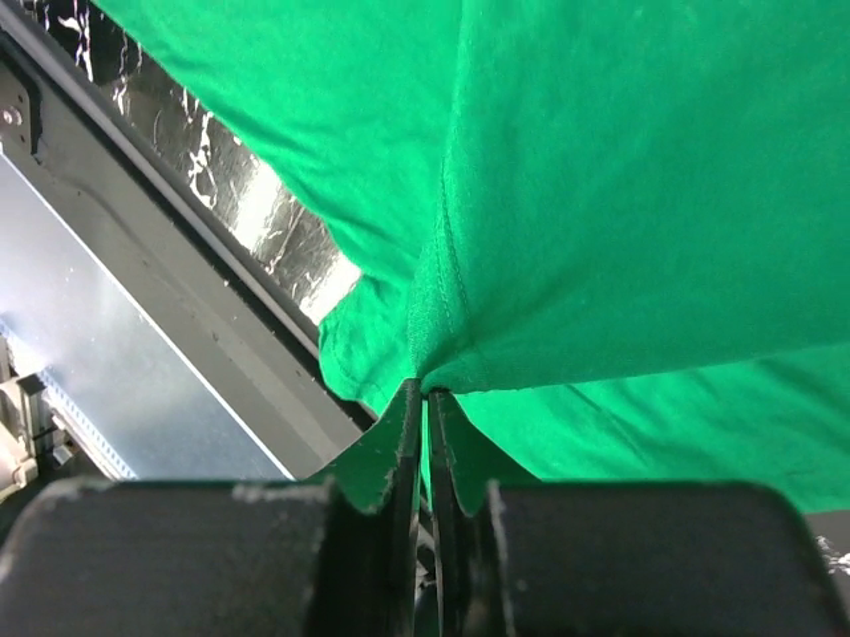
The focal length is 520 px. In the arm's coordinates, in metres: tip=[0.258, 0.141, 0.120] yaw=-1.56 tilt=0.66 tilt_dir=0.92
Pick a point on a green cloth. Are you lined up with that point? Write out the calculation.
Green cloth: at (589, 195)
Going straight down, the gripper lands at: (529, 292)
Gap right in the picture ≈ 0.014 m
Gap up in the picture ≈ 0.037 m
Picture right, in the arm's axes = (cos(yaw), sin(yaw)) = (cos(-1.56), sin(-1.56)) = (0.011, -1.000)
Picture up, in the arm's axes = (-sin(yaw), cos(yaw)) = (1.000, 0.011)
Move = gap right * picture right + gap up * picture up = 0.014 * (0.011, -1.000) + 0.037 * (1.000, 0.011) = (0.037, -0.014) m
Goal = tip + move = (0.258, 0.141) + (0.037, -0.014) = (0.295, 0.127) m
Length of the move = sqrt(0.037^2 + (-0.014)^2) = 0.040 m
Lined up (within 0.02 m)? 0.040 >= 0.02, so no
